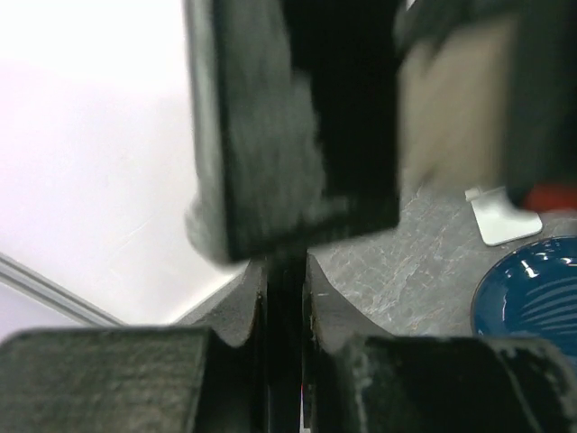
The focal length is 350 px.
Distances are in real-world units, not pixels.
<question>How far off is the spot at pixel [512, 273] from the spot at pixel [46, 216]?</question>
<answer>approximately 72.0 centimetres</answer>
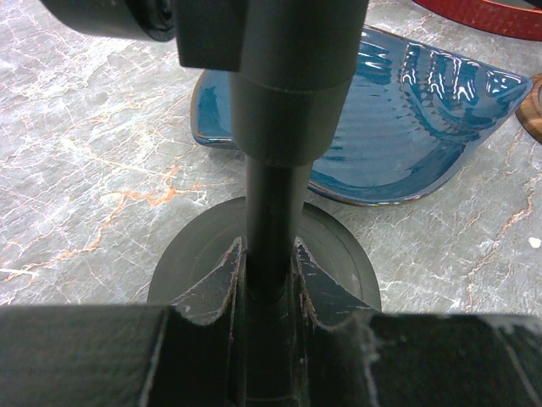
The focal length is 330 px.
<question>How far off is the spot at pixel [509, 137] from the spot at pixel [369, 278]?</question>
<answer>approximately 15.6 centimetres</answer>
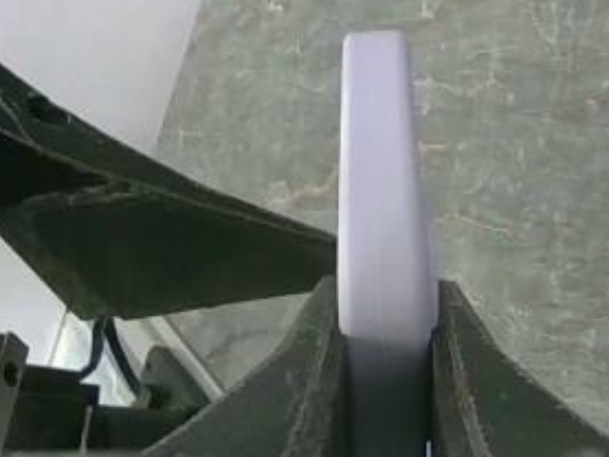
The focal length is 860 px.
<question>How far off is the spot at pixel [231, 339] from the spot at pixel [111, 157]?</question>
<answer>approximately 34.0 centimetres</answer>
